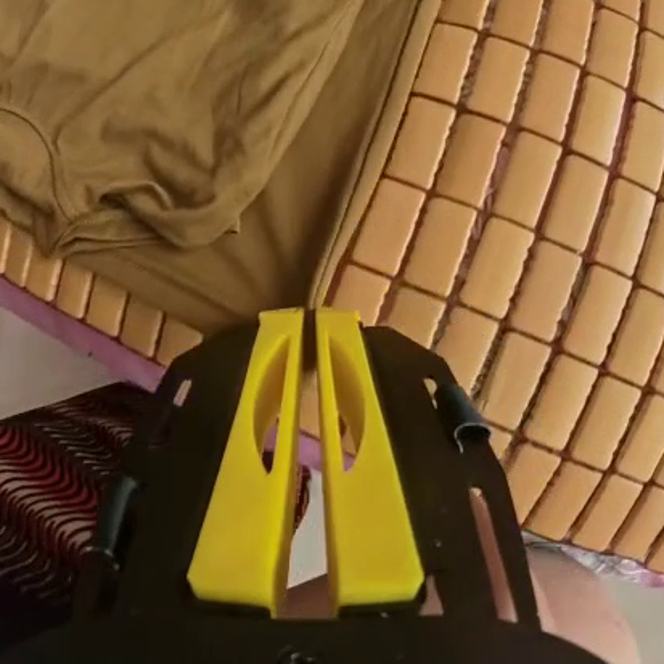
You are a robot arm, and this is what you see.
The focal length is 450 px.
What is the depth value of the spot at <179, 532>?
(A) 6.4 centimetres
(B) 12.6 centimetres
A

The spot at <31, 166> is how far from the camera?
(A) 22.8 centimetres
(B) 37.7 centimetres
A

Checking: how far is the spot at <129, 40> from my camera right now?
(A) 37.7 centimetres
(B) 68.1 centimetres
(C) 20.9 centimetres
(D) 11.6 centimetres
C

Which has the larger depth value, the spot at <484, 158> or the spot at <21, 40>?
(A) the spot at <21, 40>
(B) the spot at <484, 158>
A

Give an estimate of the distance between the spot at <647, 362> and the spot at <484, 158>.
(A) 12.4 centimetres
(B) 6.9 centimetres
A

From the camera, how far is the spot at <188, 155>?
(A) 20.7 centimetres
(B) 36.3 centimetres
A

